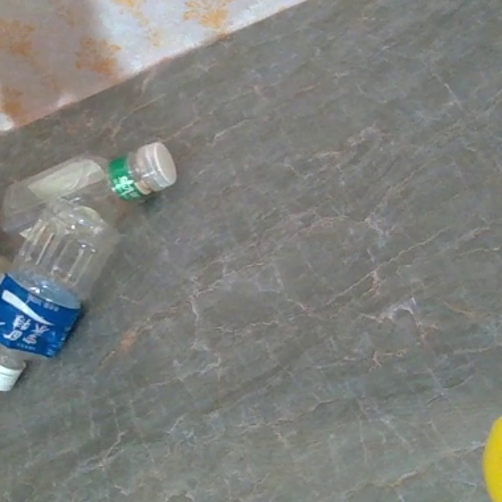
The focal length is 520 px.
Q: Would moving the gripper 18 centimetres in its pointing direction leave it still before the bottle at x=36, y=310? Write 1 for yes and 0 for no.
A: 1
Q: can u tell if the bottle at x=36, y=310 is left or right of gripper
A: left
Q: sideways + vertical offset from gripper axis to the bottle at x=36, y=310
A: left: 14.6 centimetres / down: 14.6 centimetres
